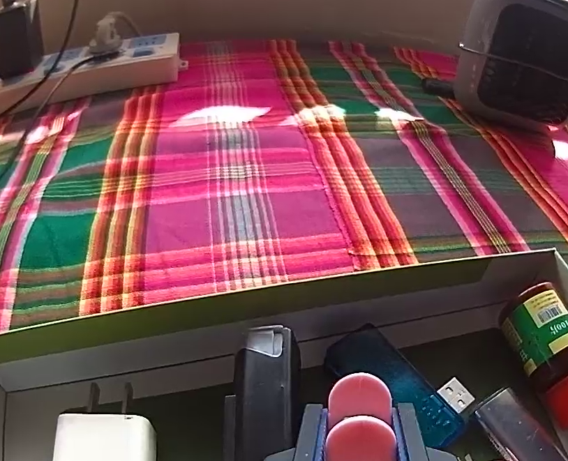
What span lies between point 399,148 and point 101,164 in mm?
195

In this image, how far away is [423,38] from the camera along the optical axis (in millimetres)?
487

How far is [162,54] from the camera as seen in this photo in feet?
1.096

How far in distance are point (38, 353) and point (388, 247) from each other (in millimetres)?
163

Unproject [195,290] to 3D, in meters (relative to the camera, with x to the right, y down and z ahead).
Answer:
(-0.038, 0.025, 0.182)

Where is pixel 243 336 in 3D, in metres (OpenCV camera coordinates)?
(-0.014, 0.036, 0.147)

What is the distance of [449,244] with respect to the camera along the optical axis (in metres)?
0.214

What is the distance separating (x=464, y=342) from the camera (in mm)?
166

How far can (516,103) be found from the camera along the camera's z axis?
321 millimetres

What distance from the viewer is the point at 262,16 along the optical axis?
462 millimetres

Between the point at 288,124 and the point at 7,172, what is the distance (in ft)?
0.656

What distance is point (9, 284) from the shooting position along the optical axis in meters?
0.178

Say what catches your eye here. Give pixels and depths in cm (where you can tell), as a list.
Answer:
- grey heater (527, 49): 29.1 cm
- blue USB stick (391, 384)
- silver bar (524, 440): 12.1 cm
- white power strip (114, 74): 32.8 cm

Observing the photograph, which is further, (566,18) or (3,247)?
(566,18)

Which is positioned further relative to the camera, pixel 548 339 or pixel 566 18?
pixel 566 18

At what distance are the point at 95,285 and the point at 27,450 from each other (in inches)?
3.14

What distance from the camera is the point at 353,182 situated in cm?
24.9

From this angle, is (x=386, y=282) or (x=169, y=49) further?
(x=169, y=49)
